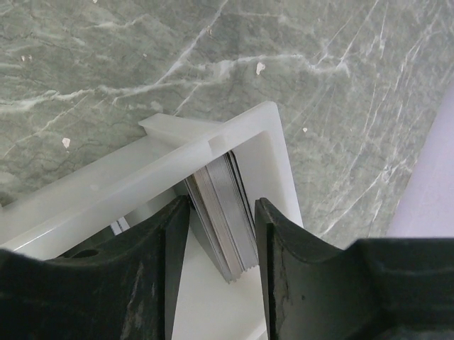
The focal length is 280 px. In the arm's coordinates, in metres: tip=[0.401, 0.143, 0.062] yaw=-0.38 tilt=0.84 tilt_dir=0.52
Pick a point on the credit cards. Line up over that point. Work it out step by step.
Credit cards: at (227, 212)
Spot straight below the gripper: (220, 195)
Error right in the image ≈ 0.005 m
Error up in the image ≈ -0.012 m
Image right, in the arm's axes = (cos(yaw), sin(yaw)) = (cos(-0.38), sin(-0.38)) = (0.929, -0.371)
Image up, in the arm's axes = (-sin(yaw), cos(yaw)) = (0.371, 0.929)
Move = error right × image right + error up × image up = 0.005 × (0.929, -0.371) + (-0.012) × (0.371, 0.929) = (0.000, -0.013) m
Goal = tip + move = (0.401, 0.143) + (0.000, -0.013) = (0.401, 0.130) m
Distance to move = √(0.000² + (-0.013)²) = 0.013 m
Lined up already (within 0.02 m)? 0.013 < 0.02, so yes
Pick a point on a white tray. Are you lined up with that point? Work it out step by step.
White tray: at (213, 131)
Spot straight below the gripper: (220, 195)
Error right in the image ≈ -0.020 m
Error up in the image ≈ 0.040 m
Image right, in the arm's axes = (cos(yaw), sin(yaw)) = (cos(-0.38), sin(-0.38)) = (0.929, -0.371)
Image up, in the arm's axes = (-sin(yaw), cos(yaw)) = (0.371, 0.929)
Move = error right × image right + error up × image up = -0.020 × (0.929, -0.371) + 0.040 × (0.371, 0.929) = (-0.004, 0.045) m
Goal = tip + move = (0.401, 0.143) + (-0.004, 0.045) = (0.397, 0.188) m
Distance to move = √((-0.004)² + 0.045²) = 0.045 m
Lined up (within 0.02 m)? 0.045 ≥ 0.02, so no
